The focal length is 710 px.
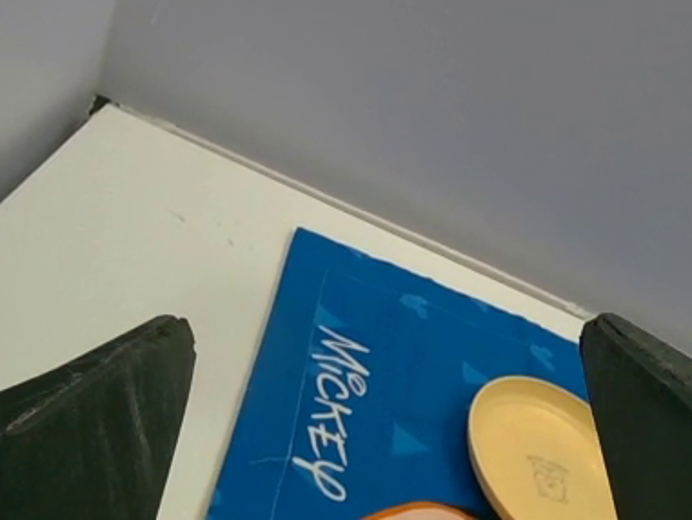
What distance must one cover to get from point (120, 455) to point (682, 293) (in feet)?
2.85

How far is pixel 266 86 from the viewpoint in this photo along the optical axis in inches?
30.80

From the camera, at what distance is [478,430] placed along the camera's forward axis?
0.61 meters

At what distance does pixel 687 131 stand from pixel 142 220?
22.42 inches

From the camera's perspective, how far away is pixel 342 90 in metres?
0.77

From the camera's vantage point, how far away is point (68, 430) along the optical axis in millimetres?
103

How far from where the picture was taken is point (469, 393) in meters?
0.66

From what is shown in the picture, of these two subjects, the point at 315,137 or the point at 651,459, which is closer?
the point at 651,459

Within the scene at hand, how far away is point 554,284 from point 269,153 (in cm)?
38.5

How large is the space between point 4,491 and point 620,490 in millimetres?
97

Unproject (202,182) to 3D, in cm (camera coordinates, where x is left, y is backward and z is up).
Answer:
(14.6, -74.9, 8.0)

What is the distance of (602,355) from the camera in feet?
0.44

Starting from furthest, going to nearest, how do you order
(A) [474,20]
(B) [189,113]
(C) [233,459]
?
1. (B) [189,113]
2. (A) [474,20]
3. (C) [233,459]

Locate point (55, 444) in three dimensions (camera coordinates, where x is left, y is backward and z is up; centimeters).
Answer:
(3.9, -9.9, -2.5)

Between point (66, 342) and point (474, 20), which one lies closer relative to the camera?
point (66, 342)

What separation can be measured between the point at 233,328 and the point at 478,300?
0.30 m

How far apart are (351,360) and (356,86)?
0.31 metres

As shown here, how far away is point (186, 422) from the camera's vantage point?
20.55 inches

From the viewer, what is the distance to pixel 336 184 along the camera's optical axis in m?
0.84

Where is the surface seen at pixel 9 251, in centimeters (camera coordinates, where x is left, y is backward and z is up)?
(26.0, -57.8, 0.7)

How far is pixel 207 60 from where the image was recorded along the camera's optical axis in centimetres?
77.6

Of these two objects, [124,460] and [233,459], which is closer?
[124,460]

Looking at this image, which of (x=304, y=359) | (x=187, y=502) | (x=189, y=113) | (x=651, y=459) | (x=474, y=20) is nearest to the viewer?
(x=651, y=459)
